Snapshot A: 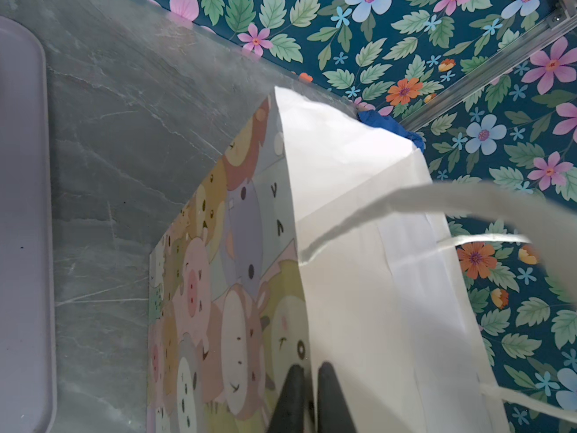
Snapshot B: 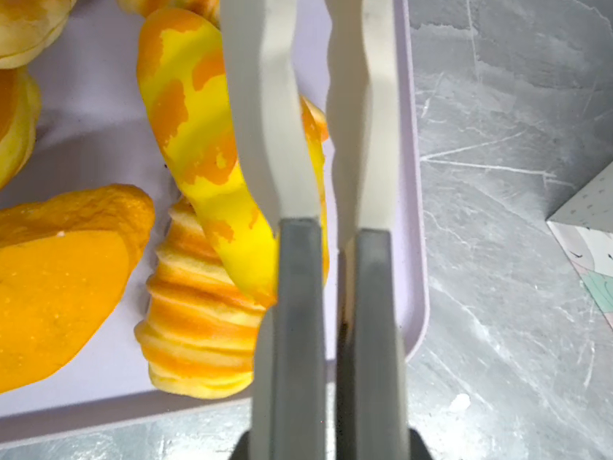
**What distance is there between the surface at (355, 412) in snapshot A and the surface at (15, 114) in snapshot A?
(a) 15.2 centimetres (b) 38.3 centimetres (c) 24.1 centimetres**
(b) 38.3 centimetres

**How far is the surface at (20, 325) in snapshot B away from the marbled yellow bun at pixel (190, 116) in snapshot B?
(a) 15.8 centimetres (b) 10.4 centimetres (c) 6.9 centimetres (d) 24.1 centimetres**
(b) 10.4 centimetres

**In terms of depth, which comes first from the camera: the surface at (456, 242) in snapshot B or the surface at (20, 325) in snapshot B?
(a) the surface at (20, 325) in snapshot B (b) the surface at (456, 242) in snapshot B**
(a) the surface at (20, 325) in snapshot B

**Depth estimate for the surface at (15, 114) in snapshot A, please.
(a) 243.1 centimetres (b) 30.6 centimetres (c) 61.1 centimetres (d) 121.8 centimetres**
(b) 30.6 centimetres

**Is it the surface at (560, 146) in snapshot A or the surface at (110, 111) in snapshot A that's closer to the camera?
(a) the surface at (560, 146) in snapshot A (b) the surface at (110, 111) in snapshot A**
(b) the surface at (110, 111) in snapshot A

